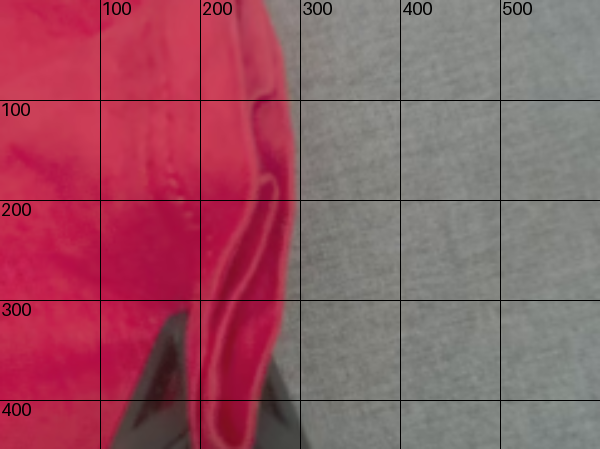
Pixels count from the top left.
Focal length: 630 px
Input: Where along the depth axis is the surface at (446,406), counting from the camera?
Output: 13.0 centimeters
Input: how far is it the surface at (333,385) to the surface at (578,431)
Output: 5.0 centimeters
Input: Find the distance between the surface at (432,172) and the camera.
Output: 13.7 centimeters
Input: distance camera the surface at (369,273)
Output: 13.2 centimeters
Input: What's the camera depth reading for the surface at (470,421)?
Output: 13.1 centimeters
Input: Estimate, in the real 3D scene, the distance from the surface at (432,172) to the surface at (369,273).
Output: 2.5 centimeters
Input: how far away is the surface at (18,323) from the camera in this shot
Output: 11.3 centimeters
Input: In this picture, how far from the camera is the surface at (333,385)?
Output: 12.8 centimeters
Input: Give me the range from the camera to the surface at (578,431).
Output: 13.3 centimeters
